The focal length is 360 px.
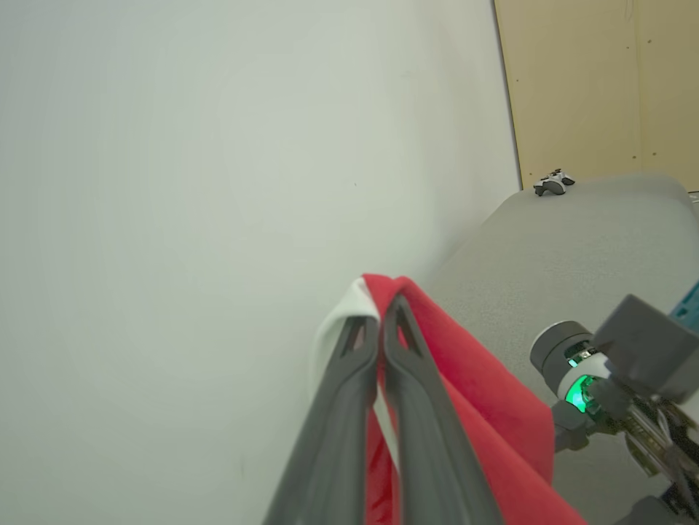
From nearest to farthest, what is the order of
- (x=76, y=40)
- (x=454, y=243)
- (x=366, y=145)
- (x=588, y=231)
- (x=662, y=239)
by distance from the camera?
(x=76, y=40) < (x=662, y=239) < (x=588, y=231) < (x=366, y=145) < (x=454, y=243)

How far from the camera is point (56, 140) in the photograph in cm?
56.3

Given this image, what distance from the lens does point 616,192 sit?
1003mm

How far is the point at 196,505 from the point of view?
2.385 ft

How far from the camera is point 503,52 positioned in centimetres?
156.3

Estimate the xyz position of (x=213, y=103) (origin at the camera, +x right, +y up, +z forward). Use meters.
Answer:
(-0.264, 0.310, 0.718)

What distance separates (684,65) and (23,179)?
78.74 inches

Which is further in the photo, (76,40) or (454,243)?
(454,243)

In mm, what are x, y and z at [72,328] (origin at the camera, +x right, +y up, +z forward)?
(-427, -102, 589)

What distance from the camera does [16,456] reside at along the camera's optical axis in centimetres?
54.3

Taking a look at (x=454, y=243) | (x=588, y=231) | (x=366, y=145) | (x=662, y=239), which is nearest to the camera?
(x=662, y=239)

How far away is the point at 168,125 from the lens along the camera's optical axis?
666 millimetres

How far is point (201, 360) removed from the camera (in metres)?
0.727

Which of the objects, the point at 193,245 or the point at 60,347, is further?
the point at 193,245

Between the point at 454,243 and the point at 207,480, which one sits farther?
the point at 454,243

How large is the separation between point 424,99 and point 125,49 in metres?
0.901

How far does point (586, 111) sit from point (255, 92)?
145.9cm

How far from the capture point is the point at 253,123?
0.775 meters

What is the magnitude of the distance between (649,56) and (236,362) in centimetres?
182.2

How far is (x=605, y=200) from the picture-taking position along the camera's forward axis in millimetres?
965

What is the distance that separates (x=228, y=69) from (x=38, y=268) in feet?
1.591

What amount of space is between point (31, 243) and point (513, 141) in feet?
5.950

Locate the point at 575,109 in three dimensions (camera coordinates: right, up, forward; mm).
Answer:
(1013, 689, 1487)
